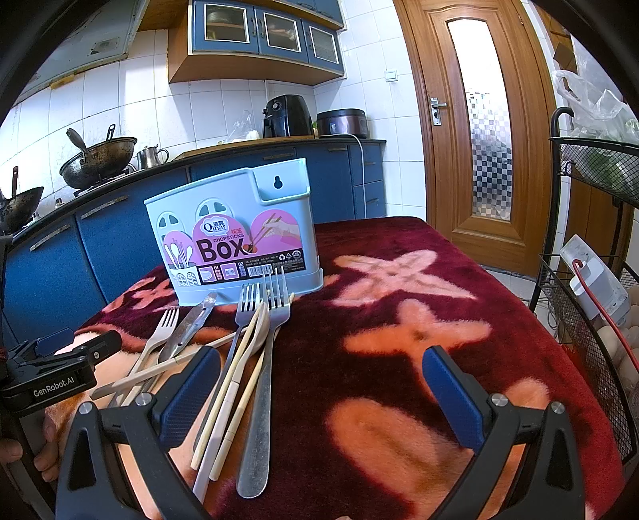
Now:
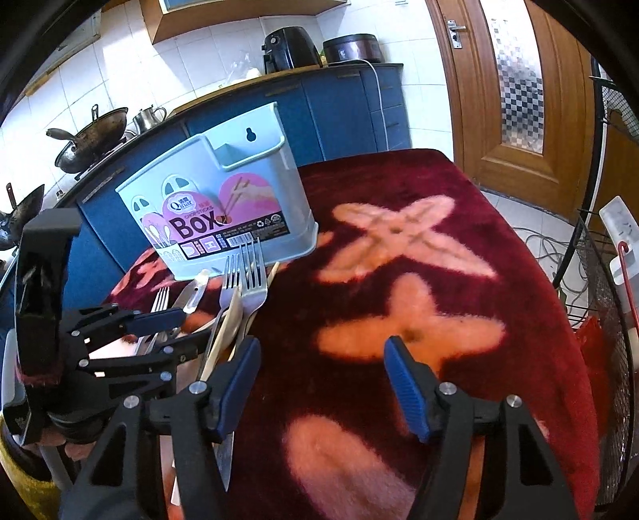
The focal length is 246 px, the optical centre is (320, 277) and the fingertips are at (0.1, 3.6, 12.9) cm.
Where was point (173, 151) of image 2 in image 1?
[218, 177]
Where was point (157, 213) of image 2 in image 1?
[185, 232]
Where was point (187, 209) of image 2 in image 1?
[218, 233]
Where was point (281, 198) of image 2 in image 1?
[304, 237]
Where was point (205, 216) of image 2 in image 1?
[233, 242]
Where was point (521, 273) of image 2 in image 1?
[498, 295]
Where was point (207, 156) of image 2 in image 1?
[249, 188]
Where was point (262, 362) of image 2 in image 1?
[294, 364]
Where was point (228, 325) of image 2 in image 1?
[260, 333]
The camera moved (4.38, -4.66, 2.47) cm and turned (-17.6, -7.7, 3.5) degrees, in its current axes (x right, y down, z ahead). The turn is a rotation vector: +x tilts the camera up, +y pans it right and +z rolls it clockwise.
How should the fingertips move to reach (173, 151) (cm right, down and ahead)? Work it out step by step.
In image 1: (218, 177)
Lens distortion: too large to triangulate
Depth ≈ 15.6 cm
Right of the camera ≈ -12.1 cm
Down from the camera ≈ -10.4 cm
From the fingertips = (right, down, depth) - fingertips = (-12.1, -10.4, 15.6) - (0.1, 3.6, 12.9) = (-12.2, -14.0, 2.7) cm
Would the fingertips close on that exact spot? no
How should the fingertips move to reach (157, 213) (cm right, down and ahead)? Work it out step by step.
In image 1: (185, 232)
Lens distortion: too large to triangulate
Depth ≈ 20.0 cm
Right of the camera ≈ -16.2 cm
Down from the camera ≈ -6.5 cm
From the fingertips = (right, down, depth) - fingertips = (-16.2, -6.5, 20.0) - (0.1, 3.6, 12.9) = (-16.3, -10.1, 7.1) cm
Would the fingertips close on that exact spot? no
